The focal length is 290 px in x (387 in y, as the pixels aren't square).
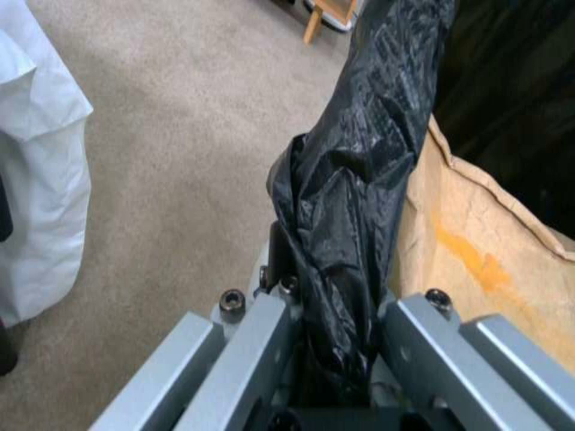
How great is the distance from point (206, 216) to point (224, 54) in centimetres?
57.1

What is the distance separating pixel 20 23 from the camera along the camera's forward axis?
0.672ft

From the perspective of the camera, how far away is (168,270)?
0.531m

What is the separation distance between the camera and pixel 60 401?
0.377 m

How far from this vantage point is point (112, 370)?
418mm

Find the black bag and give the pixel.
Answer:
(344,239)

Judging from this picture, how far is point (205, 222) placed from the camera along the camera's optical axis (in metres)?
0.620

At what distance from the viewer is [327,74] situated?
1313 millimetres

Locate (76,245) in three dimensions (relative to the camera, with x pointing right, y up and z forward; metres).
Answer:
(-0.273, -0.031, 0.374)

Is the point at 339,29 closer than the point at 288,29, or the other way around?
the point at 288,29

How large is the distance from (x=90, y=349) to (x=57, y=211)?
18.8 cm

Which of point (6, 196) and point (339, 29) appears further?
point (339, 29)

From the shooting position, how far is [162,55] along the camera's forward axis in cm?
85.5

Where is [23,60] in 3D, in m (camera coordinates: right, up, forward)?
(-0.160, 0.069, 0.175)

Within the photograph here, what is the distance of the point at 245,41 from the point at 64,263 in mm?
943

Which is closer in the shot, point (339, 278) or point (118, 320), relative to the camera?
point (339, 278)

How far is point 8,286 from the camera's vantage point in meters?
0.336

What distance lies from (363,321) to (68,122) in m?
0.299
